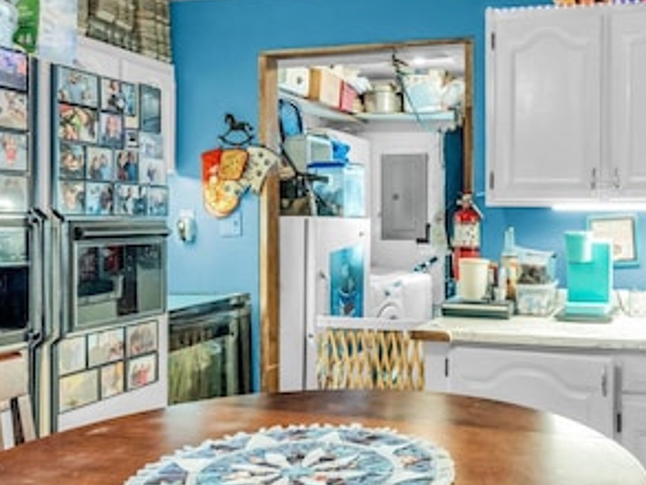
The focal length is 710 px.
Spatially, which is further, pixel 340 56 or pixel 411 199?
pixel 411 199

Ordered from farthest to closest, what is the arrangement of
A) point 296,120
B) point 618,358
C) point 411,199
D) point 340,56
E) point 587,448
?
point 411,199 → point 296,120 → point 340,56 → point 618,358 → point 587,448

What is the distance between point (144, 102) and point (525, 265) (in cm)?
170

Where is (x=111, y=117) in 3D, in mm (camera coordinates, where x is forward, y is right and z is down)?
(2858, -770, -476)

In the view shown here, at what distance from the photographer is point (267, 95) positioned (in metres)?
3.85

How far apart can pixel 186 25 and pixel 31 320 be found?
200 centimetres

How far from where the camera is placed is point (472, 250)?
3.16 metres

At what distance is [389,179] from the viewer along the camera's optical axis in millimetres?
6111

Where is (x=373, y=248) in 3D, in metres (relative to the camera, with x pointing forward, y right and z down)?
(6.13, 0.46, 0.04)

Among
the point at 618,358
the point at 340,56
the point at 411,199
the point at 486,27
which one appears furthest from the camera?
the point at 411,199

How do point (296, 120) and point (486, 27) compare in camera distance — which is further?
point (296, 120)

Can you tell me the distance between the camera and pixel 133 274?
298 cm

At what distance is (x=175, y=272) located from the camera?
4121mm

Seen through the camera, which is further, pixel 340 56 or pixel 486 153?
pixel 340 56

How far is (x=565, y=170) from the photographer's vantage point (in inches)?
108

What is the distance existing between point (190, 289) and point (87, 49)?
137 centimetres

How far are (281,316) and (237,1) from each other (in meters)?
1.68

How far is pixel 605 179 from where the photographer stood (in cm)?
267

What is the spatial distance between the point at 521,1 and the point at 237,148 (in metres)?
1.66

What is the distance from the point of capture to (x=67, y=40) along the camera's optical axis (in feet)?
9.32

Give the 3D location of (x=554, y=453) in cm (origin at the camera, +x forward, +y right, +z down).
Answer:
(132, 44, 40)

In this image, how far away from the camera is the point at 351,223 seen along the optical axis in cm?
447

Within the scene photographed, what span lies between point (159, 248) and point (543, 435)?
205cm
